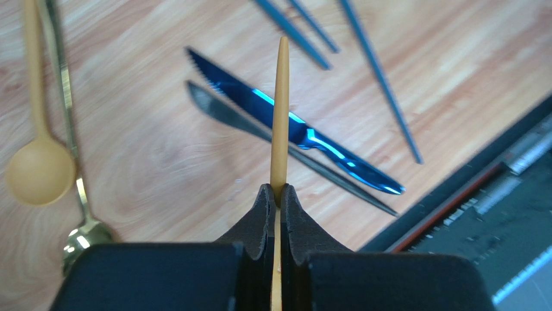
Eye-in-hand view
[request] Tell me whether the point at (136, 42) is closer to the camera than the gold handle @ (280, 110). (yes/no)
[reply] No
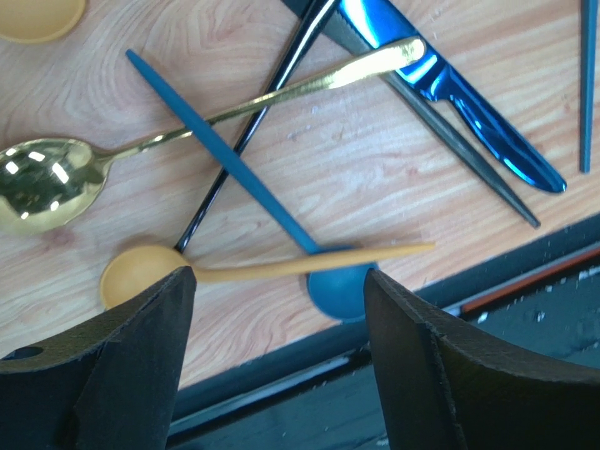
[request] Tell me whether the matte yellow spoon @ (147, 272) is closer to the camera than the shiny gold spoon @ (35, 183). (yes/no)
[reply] No
